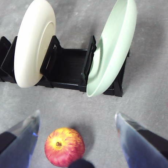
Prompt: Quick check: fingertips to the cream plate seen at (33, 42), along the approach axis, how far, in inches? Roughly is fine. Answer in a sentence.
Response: In the gripper's forward direction, the gap from the tips to the cream plate seen at (33, 42) measures 7in.

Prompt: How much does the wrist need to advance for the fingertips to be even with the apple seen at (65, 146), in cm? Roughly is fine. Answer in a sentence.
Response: The approach depth from the fingertips to the apple seen at (65, 146) is about 12cm.

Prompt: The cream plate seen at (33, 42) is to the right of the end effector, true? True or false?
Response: false

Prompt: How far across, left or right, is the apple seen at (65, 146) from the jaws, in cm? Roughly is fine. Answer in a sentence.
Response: In the left-right direction, the apple seen at (65, 146) is displaced from the claw by 2cm left.

